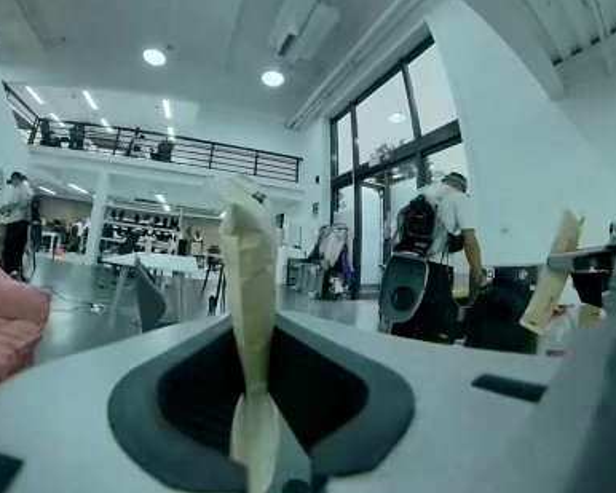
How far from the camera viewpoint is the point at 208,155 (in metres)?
5.51

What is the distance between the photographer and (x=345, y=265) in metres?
4.76

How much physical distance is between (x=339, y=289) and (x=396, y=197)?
198.1 centimetres

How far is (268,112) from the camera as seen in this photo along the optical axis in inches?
249.41

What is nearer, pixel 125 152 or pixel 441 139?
pixel 441 139

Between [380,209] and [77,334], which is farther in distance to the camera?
[380,209]

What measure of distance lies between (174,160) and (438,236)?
5999mm

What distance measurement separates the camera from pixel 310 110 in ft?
18.58

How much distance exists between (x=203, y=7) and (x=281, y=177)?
4.61 m

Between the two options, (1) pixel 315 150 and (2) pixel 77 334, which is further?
(1) pixel 315 150

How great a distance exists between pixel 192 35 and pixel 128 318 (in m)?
5.88

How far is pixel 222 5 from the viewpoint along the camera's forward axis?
312.6cm

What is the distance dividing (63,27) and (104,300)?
645.5 cm

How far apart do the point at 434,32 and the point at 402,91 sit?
1238 mm

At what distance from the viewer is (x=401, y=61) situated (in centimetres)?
367.3

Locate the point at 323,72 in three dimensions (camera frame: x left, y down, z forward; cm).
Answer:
(-58.4, -429.8, 514.5)

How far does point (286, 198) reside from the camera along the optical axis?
6.34 m

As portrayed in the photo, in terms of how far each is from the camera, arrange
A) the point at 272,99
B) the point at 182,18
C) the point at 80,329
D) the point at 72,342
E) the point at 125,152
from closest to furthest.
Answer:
the point at 72,342 < the point at 80,329 < the point at 182,18 < the point at 125,152 < the point at 272,99

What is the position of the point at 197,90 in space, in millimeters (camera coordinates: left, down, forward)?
(2910, -4275, 5179)

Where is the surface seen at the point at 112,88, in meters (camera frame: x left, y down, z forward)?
(5.453, -4.414, 4.390)

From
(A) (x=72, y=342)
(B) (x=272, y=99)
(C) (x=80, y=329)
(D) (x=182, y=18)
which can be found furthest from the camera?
(B) (x=272, y=99)

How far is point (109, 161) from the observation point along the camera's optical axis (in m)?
4.09

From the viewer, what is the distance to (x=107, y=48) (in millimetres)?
3247
